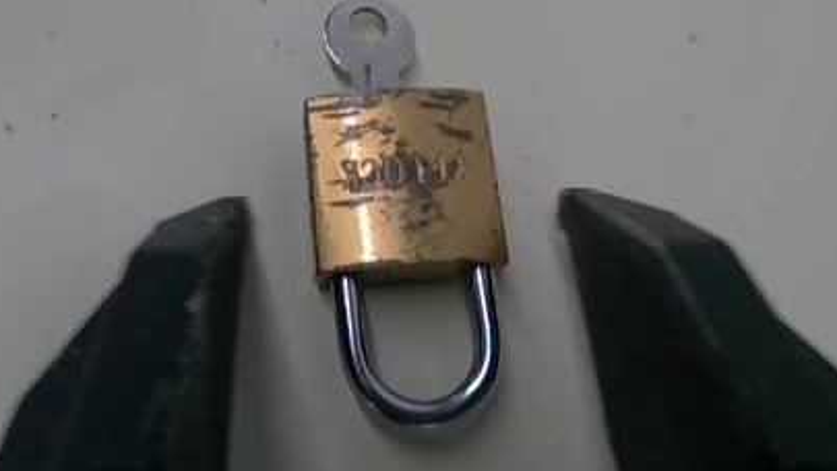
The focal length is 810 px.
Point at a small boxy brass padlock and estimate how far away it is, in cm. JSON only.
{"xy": [404, 178], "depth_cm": 10.3}
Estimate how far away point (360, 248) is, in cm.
10.0
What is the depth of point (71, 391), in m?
0.068
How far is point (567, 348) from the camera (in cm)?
10.7
